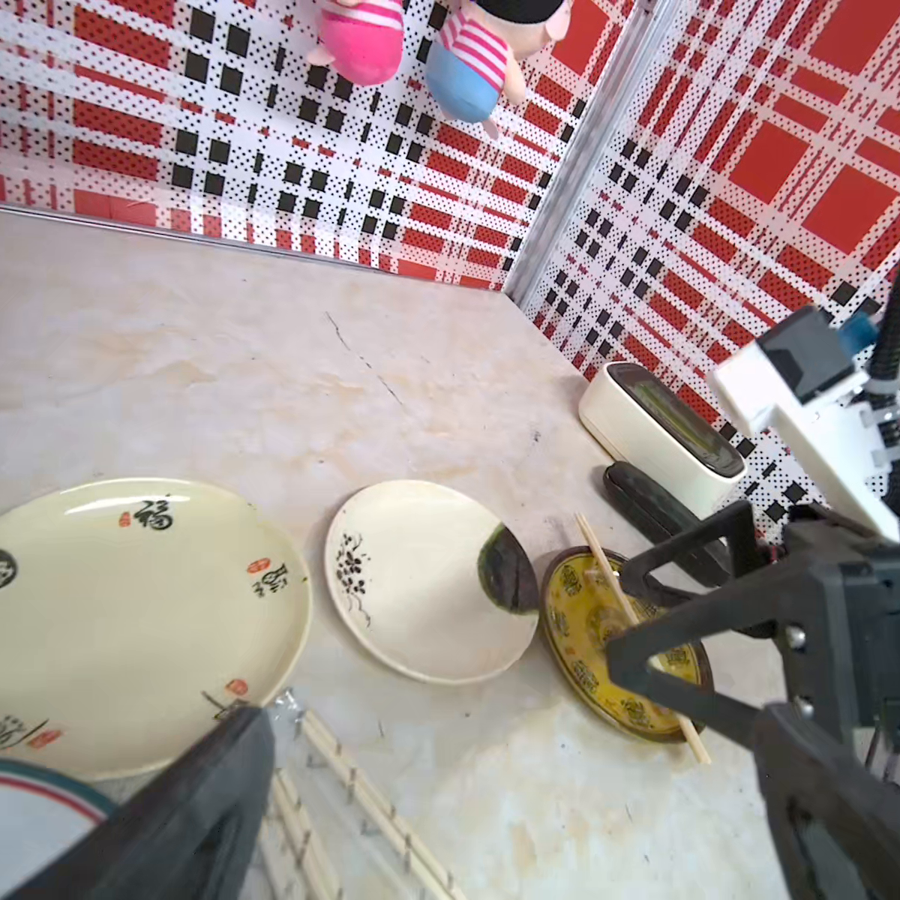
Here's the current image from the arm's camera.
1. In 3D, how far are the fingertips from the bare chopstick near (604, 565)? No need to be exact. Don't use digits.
Thirty-three centimetres
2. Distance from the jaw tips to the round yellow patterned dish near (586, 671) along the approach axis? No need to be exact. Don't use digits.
Nineteen centimetres
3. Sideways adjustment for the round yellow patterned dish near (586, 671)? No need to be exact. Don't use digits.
Right by five centimetres
